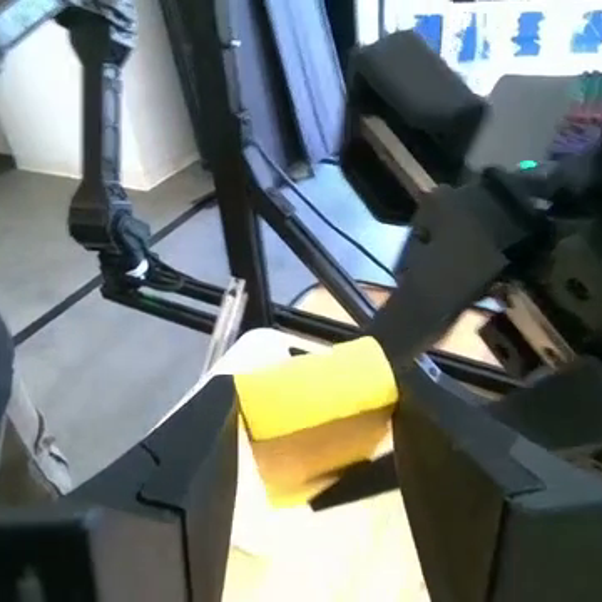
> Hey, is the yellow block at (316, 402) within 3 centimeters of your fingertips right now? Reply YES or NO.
YES
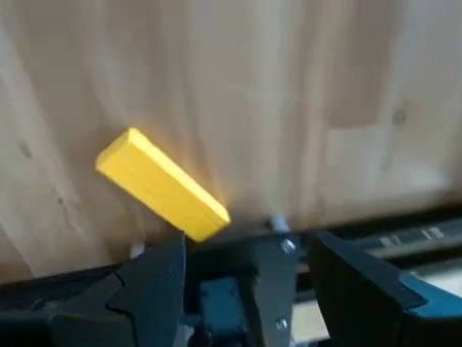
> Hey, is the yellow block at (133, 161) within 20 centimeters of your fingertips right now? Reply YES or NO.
YES
